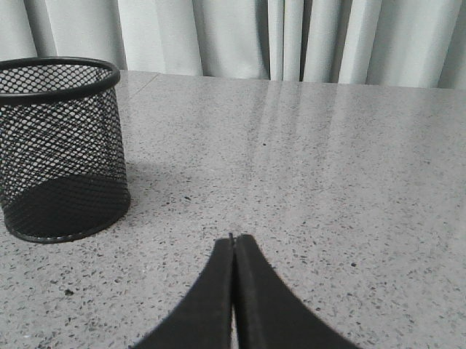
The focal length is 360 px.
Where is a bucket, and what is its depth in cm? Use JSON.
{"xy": [57, 149], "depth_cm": 20.2}
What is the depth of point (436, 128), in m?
0.415
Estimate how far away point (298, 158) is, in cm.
33.5
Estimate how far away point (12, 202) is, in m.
0.211
